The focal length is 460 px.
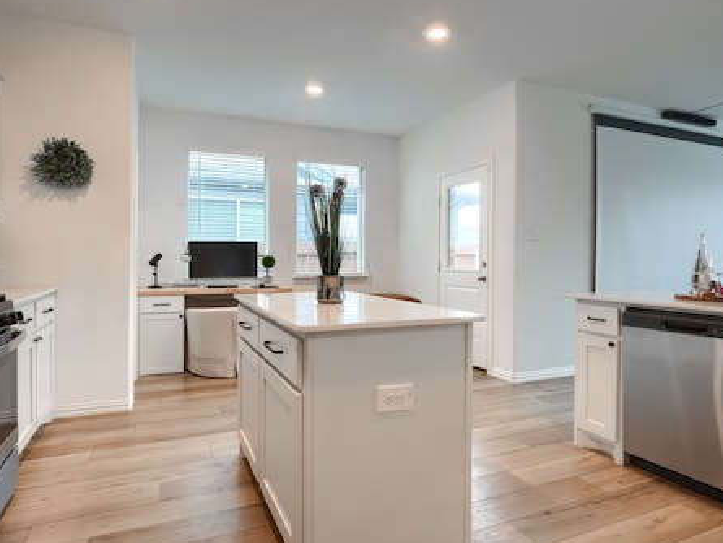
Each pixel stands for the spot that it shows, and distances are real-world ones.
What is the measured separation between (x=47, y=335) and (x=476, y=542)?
8.91ft

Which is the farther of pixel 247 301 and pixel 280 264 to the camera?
pixel 280 264

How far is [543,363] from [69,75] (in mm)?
4480

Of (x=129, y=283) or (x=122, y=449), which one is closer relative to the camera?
(x=122, y=449)

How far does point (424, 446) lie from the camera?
163 centimetres

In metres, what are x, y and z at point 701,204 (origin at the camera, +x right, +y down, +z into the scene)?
(3.85, -0.77, 5.23)

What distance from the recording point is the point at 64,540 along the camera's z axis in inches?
72.6

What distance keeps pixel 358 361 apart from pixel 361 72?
3.13m

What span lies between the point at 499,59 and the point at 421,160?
198 cm

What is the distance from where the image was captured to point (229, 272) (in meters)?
5.02

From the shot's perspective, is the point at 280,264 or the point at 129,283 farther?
the point at 280,264

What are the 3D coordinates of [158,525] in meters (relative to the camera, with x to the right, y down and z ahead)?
(-0.86, 1.07, 1.96)

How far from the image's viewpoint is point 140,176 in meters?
4.81

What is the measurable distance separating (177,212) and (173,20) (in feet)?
7.73

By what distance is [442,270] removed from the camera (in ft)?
17.1

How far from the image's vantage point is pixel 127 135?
3205 millimetres

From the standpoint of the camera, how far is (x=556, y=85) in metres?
4.25

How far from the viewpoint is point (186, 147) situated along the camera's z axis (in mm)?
5004

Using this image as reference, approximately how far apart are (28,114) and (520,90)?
12.8ft

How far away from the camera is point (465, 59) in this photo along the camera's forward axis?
3678 mm

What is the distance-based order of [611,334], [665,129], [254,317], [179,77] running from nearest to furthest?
1. [254,317]
2. [611,334]
3. [179,77]
4. [665,129]

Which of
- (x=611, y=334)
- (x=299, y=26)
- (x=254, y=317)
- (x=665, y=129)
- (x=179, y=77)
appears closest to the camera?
(x=254, y=317)

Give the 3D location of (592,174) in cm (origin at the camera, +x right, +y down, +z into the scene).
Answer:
(228, -96, 454)
